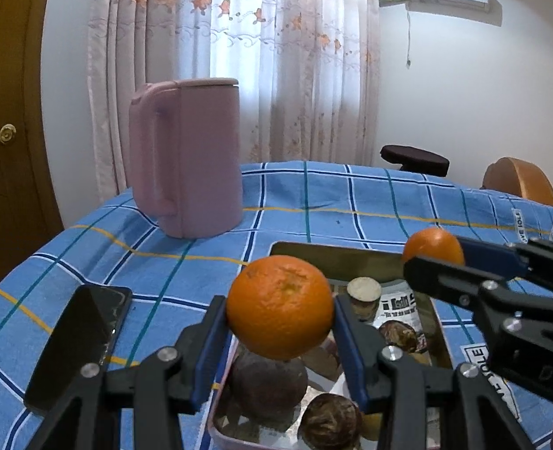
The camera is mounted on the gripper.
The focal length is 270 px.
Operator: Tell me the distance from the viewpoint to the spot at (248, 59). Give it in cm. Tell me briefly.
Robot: The spot at (248, 59) appears at a camera distance of 108 cm.
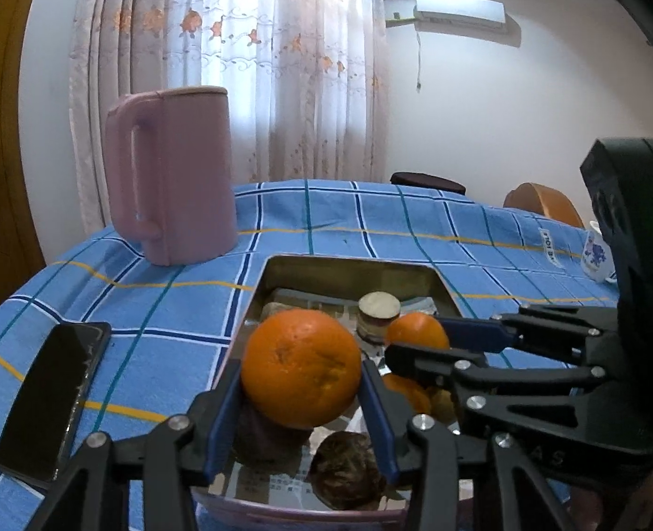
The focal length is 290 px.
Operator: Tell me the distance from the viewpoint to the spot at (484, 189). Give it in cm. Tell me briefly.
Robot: The spot at (484, 189) appears at a camera distance of 226 cm.
